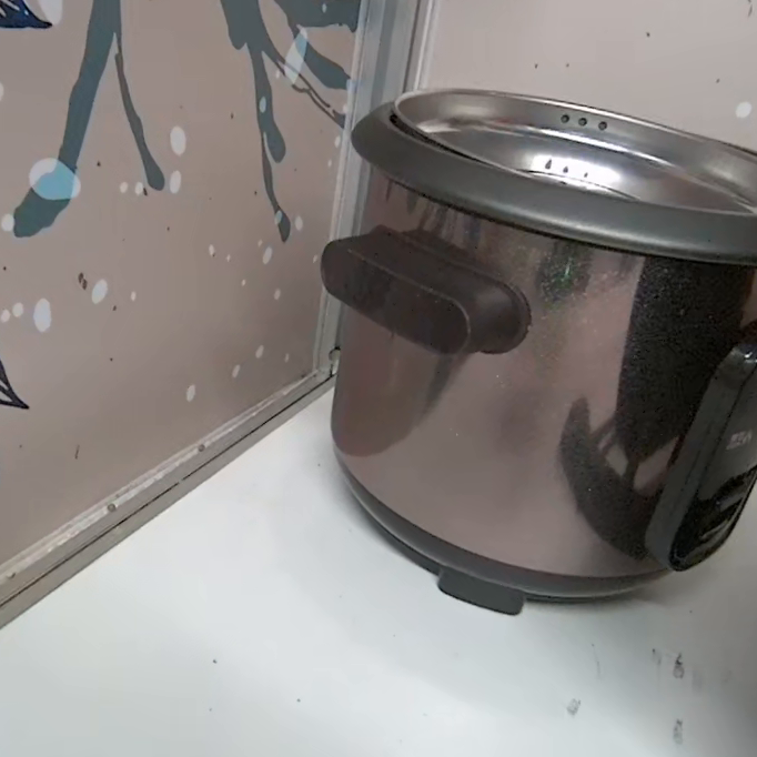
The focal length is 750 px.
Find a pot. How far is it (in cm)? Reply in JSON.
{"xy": [576, 280], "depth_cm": 25.4}
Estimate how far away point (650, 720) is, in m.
0.30
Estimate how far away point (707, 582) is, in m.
0.38
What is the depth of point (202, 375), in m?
0.50
